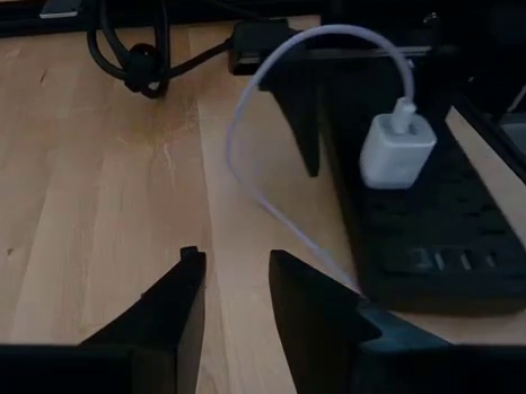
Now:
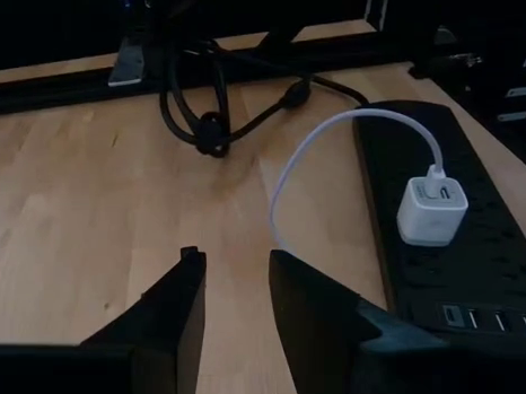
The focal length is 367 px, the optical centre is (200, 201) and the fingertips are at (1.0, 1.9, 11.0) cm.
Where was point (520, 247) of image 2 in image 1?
[480, 188]
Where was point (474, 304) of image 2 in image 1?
[440, 246]
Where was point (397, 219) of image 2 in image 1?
[360, 161]
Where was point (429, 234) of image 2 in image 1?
[393, 175]
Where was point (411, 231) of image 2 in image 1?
[375, 173]
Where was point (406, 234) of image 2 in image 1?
[370, 176]
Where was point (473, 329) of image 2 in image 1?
[440, 270]
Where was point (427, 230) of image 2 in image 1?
[391, 171]
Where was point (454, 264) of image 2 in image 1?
[418, 207]
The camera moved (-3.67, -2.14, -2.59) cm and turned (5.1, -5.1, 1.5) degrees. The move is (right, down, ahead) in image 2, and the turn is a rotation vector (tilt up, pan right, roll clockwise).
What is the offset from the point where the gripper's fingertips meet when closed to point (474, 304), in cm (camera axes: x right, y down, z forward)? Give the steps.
In image 1: (440, 246)
Lens distortion: too large to triangulate
Estimated depth ≈ 23.4 cm
Right of the camera ≈ 17.7 cm
Down from the camera ≈ 6.7 cm
Offset = (right, down, depth) − fingertips = (17.7, 6.7, 23.4) − (1.0, 1.9, 11.0) = (16.7, 4.8, 12.4) cm
Between the fingers? no
